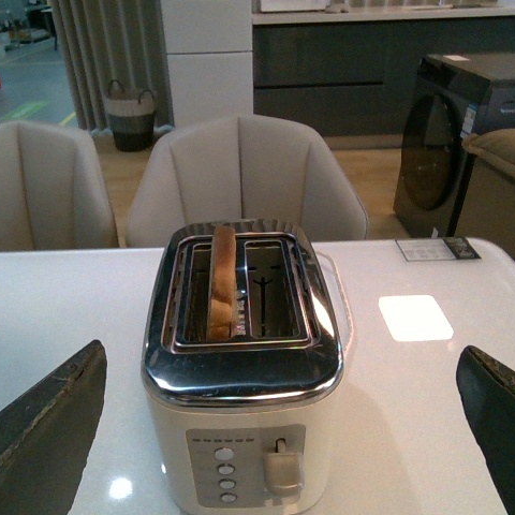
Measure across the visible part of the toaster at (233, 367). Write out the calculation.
Physical size ≈ 14.2 cm
Opposite edges: (142, 367), (342, 367)
Size in pixels = 342 - 142 = 200 px
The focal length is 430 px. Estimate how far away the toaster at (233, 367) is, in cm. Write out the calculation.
Depth = focal length * physical size / size in pixels = 430 * 14.2 / 200 = 30.5 cm
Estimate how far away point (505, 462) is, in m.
0.084
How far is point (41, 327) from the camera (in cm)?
62.1
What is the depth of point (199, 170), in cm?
90.4
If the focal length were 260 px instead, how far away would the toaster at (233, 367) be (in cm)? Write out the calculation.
Depth = focal length * physical size / size in pixels = 260 * 14.2 / 200 = 18.5 cm
